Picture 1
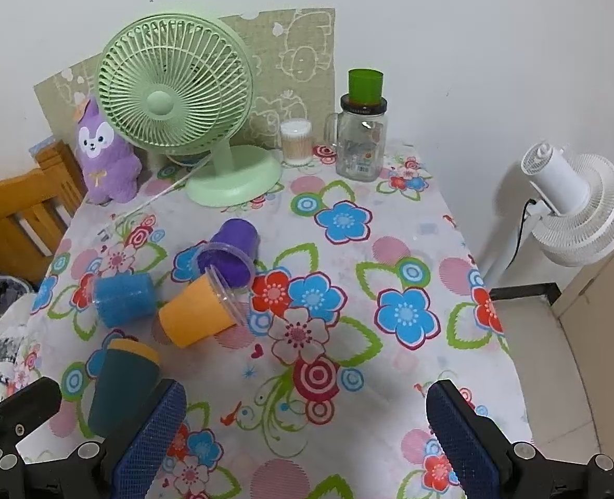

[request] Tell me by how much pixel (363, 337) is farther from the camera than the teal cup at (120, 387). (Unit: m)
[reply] 0.085
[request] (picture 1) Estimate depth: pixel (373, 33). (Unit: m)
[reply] 0.474
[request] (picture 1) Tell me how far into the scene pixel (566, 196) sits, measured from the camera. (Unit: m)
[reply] 0.509
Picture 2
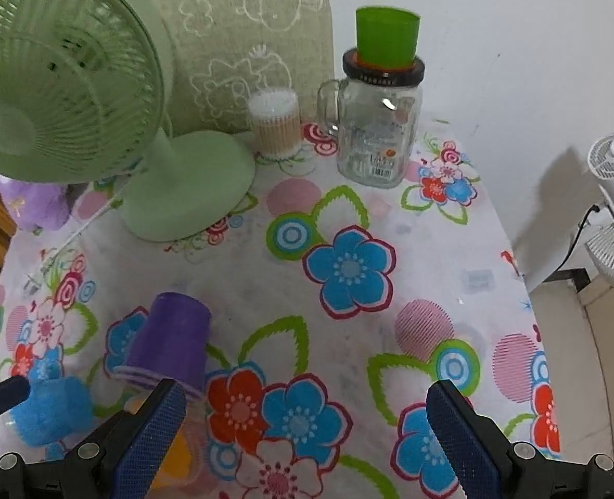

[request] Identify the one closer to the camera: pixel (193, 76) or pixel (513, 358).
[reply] pixel (513, 358)
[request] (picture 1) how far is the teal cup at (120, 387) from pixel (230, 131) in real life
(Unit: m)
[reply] 0.347
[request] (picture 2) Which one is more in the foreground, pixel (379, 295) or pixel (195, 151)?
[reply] pixel (379, 295)
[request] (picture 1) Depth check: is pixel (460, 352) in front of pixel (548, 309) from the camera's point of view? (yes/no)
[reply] yes
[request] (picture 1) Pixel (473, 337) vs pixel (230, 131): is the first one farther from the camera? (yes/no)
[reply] no
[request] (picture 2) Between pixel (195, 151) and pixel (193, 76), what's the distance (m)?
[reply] 0.103
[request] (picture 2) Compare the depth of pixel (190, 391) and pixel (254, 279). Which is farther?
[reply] pixel (254, 279)
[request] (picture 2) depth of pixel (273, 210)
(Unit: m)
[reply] 0.340
